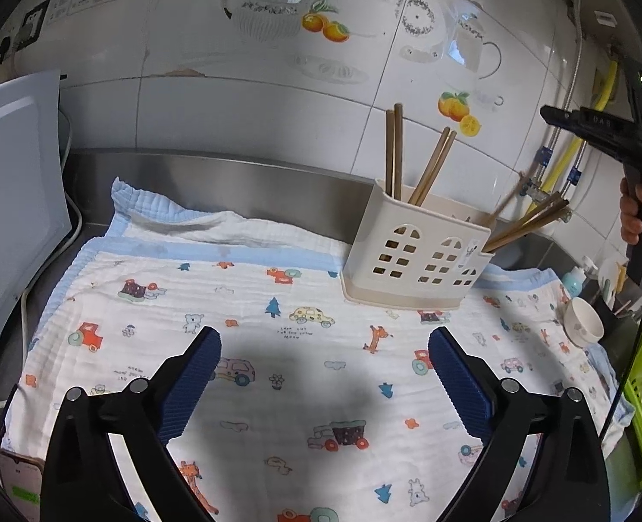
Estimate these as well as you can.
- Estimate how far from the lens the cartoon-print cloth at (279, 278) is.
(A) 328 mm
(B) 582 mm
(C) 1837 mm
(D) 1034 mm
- (A)
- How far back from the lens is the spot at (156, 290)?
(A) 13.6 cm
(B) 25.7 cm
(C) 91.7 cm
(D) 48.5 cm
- (B)
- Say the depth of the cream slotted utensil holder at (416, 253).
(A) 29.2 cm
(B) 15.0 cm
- (A)
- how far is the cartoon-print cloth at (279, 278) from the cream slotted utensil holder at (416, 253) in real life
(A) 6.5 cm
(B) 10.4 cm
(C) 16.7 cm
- (C)
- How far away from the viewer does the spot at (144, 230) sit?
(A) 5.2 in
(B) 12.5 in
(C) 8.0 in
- (B)
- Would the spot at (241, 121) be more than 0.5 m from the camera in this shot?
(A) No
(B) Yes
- (A)
